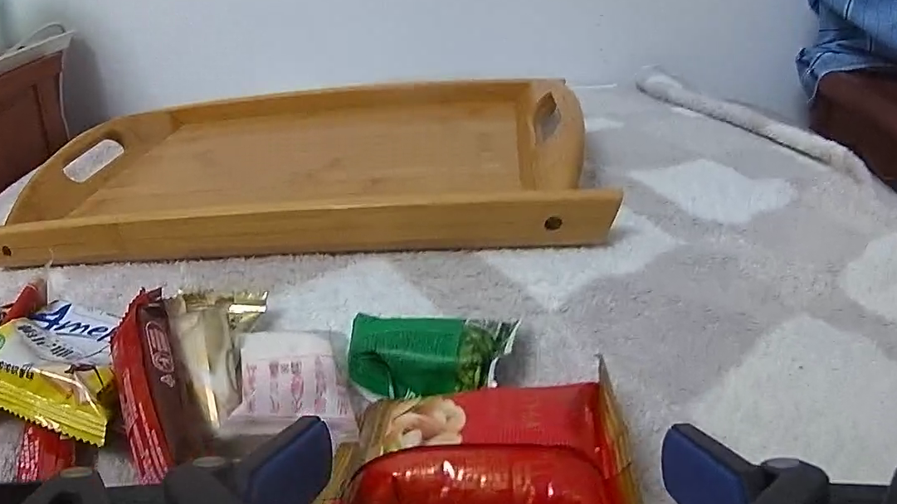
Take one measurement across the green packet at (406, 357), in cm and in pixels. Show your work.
Real size ~ 5.1 cm
Edge pixels: (349, 354), (498, 362)
Size in the image = sqrt((498 - 349)**2 + (362 - 354)**2) = 149 px
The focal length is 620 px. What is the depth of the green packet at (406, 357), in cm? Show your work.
Depth = focal length * real size / size in the image = 620 * 5.1 / 149 = 21.2 cm
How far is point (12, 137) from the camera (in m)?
0.550
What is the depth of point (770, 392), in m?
0.209
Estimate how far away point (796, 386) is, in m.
0.211
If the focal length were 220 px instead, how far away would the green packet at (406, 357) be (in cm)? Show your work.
Depth = focal length * real size / size in the image = 220 * 5.1 / 149 = 7.5 cm
